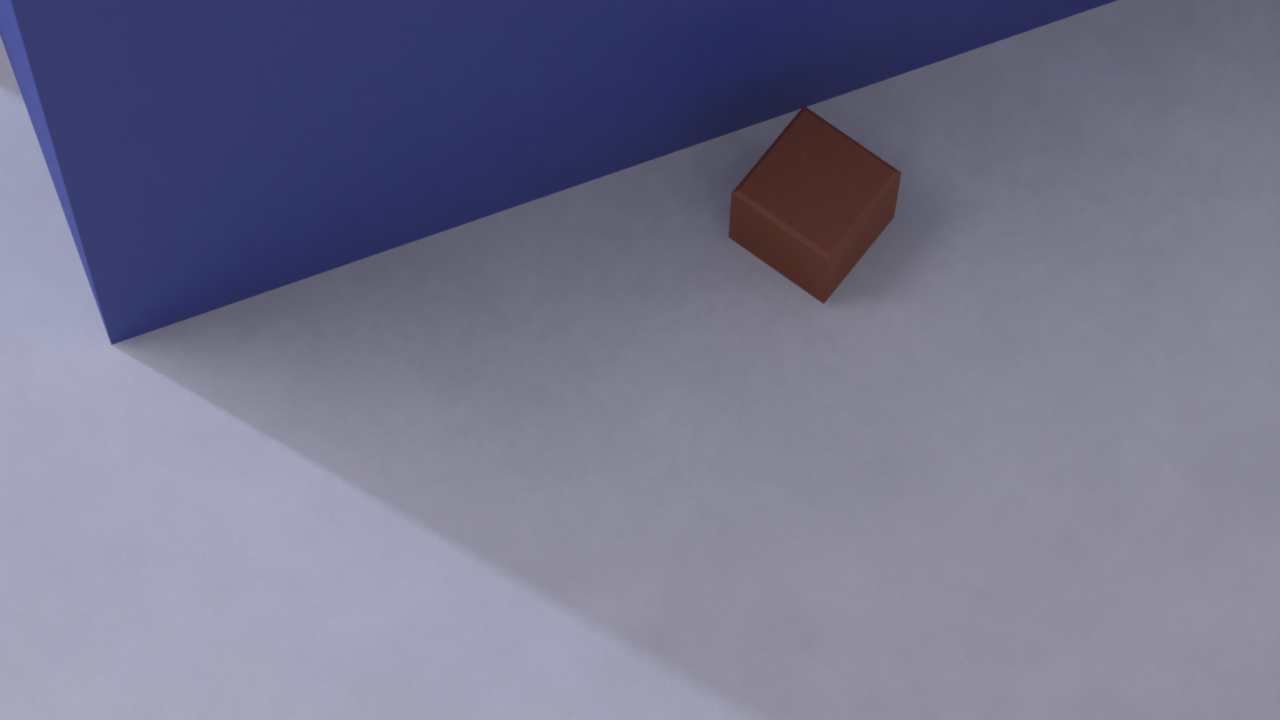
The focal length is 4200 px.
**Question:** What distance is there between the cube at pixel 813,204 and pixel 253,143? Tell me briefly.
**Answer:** Looks like 15.8 cm.

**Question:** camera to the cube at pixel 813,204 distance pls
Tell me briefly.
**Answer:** It's 112.7 cm away.

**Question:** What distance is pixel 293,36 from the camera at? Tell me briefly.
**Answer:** 101.8 cm or so.

